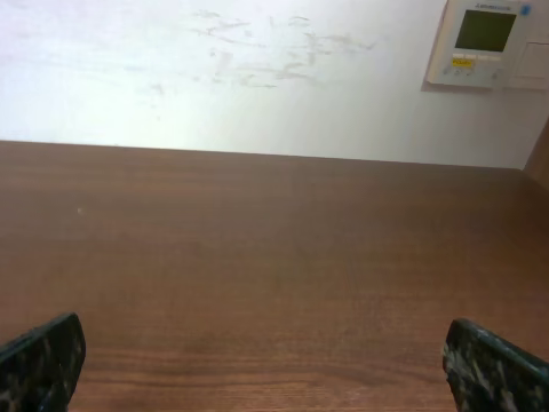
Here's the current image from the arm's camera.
A straight line from the surface at column 366, row 270 to the surface at column 69, row 353 would be 13.4 inches long.
In camera coordinates, the surface at column 366, row 270 has a depth of 15.5 inches.
The surface at column 52, row 330 and the surface at column 378, row 229 sit about 16.7 inches from each other.
The surface at column 350, row 157 is farther from the camera than the surface at column 52, row 330 by 22.4 inches.
Along the camera's viewing axis, the surface at column 69, row 353 is 3.4 inches out.
